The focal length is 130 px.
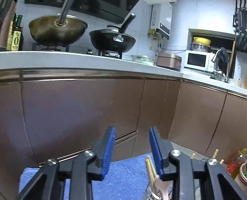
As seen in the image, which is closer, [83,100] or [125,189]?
[125,189]

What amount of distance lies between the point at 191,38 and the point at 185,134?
1340mm

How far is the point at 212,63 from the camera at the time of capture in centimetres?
119.3

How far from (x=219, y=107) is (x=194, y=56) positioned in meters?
0.855

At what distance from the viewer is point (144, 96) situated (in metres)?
0.691

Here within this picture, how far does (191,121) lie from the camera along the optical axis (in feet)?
3.422

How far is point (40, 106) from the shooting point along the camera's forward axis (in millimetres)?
319

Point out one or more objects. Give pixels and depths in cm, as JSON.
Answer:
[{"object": "pink spoon", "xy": [163, 187], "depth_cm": 18.3}]

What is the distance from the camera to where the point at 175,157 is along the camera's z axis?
7.5cm

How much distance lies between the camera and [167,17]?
1.347m

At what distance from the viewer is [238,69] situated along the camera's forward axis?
0.985m

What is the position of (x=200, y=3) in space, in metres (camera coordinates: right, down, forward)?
(1.081, -1.414, 1.152)

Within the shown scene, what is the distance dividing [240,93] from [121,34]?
3.310 feet

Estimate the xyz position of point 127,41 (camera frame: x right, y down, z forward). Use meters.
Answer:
(0.018, -0.363, 0.718)

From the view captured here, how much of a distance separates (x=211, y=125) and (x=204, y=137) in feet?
0.471

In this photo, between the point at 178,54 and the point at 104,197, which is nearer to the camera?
the point at 104,197

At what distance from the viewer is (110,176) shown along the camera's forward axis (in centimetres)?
33.3
